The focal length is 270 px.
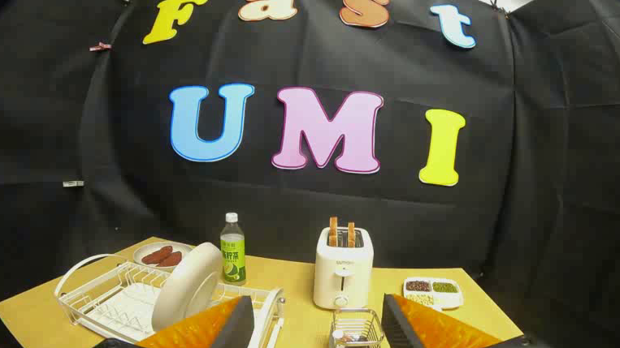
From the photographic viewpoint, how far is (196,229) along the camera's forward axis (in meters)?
0.91

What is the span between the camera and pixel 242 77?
0.88 m

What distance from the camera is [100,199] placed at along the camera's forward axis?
87.6 cm

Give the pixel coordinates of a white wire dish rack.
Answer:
[113, 303]

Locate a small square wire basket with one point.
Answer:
(356, 341)

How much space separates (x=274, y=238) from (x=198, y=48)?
2.908 feet

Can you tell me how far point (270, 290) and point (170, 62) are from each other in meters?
1.01

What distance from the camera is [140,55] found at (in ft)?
2.87

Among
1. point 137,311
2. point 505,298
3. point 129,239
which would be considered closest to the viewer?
point 137,311

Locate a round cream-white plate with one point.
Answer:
(187, 285)

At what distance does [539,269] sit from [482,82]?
875mm

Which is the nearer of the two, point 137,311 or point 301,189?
point 137,311

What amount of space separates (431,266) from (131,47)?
1.67 meters

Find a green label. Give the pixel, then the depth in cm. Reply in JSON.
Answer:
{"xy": [233, 250], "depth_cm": 59.5}

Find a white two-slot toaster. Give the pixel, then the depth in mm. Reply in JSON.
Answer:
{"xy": [343, 268], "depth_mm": 495}

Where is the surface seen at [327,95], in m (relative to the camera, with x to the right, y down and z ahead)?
(0.055, -0.310, 0.874)

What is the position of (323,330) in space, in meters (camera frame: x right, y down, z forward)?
(0.023, 0.351, 0.437)

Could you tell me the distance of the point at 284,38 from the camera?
2.893 feet

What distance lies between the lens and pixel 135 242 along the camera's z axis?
36.53 inches

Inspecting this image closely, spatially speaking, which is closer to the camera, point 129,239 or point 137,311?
point 137,311

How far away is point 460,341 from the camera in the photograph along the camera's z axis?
0.241 feet

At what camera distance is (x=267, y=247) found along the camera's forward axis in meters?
0.88
